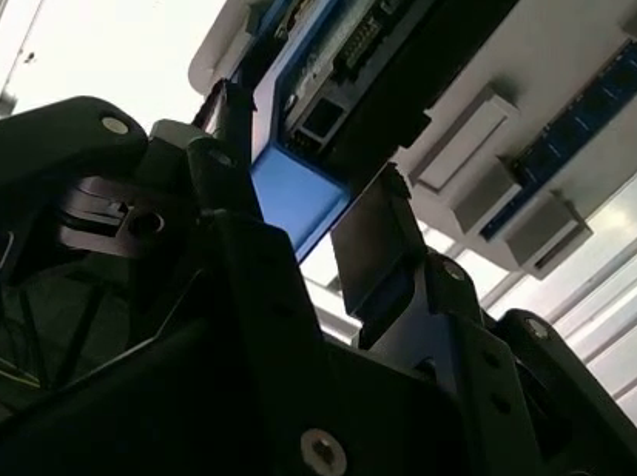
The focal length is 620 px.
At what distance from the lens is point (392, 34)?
0.119 m

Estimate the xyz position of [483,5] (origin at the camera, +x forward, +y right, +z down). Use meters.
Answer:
(0.115, 0.031, -0.044)

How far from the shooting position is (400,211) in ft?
0.450

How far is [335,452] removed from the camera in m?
0.066

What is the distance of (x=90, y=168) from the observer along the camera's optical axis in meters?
0.092

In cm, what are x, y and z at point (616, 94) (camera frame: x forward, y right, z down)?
(26.7, 12.6, -6.1)

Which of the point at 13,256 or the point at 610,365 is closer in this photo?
the point at 13,256

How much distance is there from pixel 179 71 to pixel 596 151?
0.203 meters

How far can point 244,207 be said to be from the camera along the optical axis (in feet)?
0.329

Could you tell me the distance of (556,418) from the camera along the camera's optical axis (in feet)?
0.345

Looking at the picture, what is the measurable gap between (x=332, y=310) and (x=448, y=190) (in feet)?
0.345

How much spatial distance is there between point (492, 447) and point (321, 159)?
0.222ft

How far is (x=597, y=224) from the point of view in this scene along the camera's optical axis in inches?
13.29

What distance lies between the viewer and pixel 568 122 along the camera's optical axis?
284 mm

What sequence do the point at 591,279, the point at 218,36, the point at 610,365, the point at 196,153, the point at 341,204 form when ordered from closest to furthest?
the point at 196,153
the point at 341,204
the point at 218,36
the point at 591,279
the point at 610,365

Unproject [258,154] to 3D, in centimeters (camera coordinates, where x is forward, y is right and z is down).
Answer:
(12.6, -1.3, -1.7)

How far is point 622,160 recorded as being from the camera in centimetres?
30.9

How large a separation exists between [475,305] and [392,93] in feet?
0.146

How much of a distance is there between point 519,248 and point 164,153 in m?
0.248

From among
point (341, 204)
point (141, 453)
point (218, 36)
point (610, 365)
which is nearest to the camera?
point (141, 453)

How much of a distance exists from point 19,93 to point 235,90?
0.191 meters

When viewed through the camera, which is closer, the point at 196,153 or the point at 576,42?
the point at 196,153

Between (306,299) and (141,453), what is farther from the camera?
(306,299)
